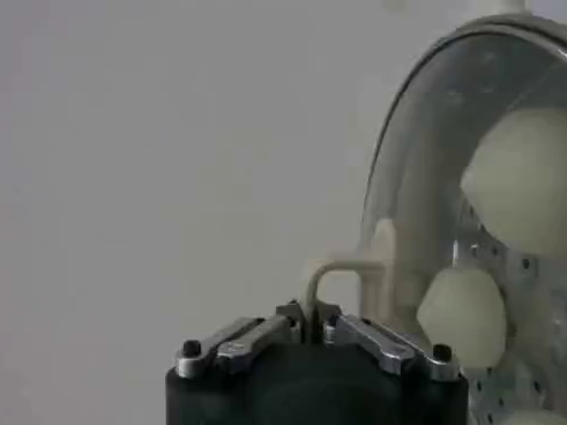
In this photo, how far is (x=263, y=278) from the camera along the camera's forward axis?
51.5 cm

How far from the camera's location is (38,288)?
1.696 ft

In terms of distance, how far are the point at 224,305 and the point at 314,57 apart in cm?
35.6

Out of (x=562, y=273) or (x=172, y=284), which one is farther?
(x=172, y=284)

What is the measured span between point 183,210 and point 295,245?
0.16m

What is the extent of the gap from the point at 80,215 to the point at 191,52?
265mm

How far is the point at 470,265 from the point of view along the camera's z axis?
0.947 ft

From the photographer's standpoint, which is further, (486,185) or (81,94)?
(81,94)

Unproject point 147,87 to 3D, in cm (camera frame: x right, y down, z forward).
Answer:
(-18.2, -16.8, 51.1)

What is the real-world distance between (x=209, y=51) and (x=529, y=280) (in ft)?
1.49

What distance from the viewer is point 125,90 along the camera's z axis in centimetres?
51.1

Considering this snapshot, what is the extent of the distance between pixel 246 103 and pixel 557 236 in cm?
40.7

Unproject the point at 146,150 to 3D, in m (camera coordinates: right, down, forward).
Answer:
(-0.185, -0.083, 0.514)

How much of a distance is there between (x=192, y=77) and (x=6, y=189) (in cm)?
29.4

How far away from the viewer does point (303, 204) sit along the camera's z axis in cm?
51.4

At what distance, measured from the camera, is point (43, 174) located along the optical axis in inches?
20.25

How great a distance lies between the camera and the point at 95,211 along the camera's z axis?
1.691 feet

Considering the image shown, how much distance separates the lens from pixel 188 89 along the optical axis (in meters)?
0.51

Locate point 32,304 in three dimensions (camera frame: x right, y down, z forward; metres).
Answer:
(-0.341, 0.125, 0.517)

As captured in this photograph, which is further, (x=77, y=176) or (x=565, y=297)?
(x=77, y=176)

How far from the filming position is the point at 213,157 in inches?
20.25
